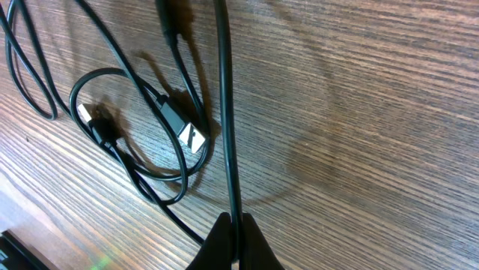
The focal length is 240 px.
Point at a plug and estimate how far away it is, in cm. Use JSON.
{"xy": [95, 115], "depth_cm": 16.9}
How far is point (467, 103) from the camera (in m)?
0.077
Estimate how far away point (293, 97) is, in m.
0.102
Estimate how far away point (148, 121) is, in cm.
14.6
